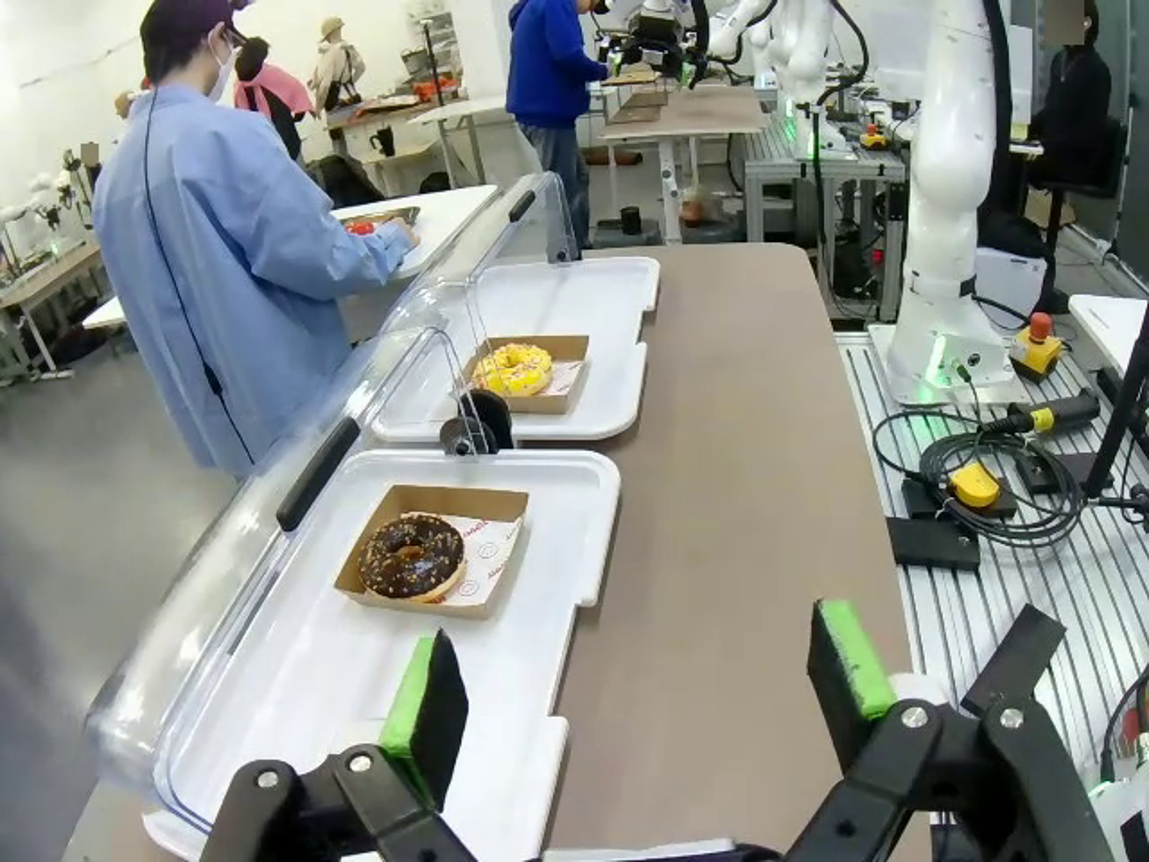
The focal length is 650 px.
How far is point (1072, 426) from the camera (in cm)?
75.5
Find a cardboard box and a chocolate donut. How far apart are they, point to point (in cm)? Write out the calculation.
Cardboard box: at (492, 512), depth: about 58.8 cm
Chocolate donut: at (413, 561), depth: about 52.6 cm
Offset across the image: about 6.9 cm
Depth offset = 58.8 - 52.6 = 6.2 cm
Distance = sqrt(offset across the image^2 + depth offset^2) = sqrt(6.9^2 + 6.2^2) = 9.3 cm
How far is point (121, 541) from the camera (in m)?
1.952
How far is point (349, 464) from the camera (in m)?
0.665
